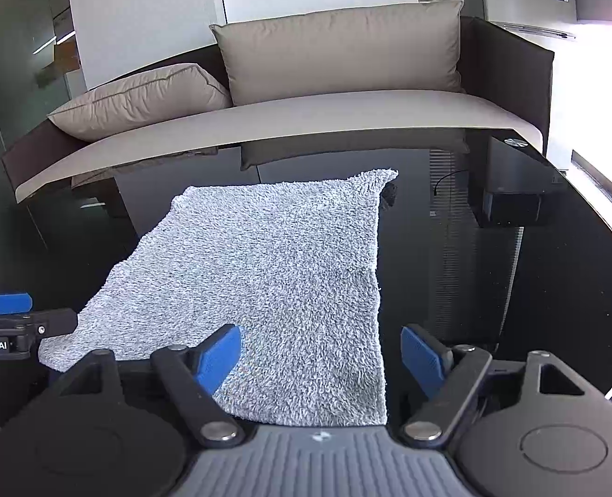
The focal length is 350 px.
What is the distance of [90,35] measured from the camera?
1.47 meters

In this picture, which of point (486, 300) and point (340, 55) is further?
point (340, 55)

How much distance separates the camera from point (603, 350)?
0.478 ft

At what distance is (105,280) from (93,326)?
78 mm

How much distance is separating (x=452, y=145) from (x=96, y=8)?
2130 millimetres

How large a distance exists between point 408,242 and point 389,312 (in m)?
0.08

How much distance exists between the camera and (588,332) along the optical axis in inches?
6.28

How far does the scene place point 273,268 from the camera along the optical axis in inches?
10.57

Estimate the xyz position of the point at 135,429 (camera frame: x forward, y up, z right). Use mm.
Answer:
(53, -34, -33)

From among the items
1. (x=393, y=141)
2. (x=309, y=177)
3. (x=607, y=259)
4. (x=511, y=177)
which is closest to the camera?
(x=607, y=259)

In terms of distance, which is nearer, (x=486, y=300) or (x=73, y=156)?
(x=486, y=300)

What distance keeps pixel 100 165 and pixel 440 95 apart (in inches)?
43.12

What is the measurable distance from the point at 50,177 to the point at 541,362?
1461 mm

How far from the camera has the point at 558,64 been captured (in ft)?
3.35

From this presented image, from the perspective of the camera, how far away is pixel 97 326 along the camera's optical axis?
241 millimetres

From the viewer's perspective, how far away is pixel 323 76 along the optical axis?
1.15 m

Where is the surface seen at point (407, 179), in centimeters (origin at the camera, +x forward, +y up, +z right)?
(37.2, 7.8, 11.4)

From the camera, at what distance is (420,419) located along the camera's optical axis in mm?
60

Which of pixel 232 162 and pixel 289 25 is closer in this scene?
pixel 232 162

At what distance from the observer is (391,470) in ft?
0.15

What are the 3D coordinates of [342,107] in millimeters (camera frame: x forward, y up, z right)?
(911, 395, 100)

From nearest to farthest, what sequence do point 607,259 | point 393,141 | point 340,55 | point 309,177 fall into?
point 607,259, point 309,177, point 393,141, point 340,55

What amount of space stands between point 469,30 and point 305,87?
67.9cm
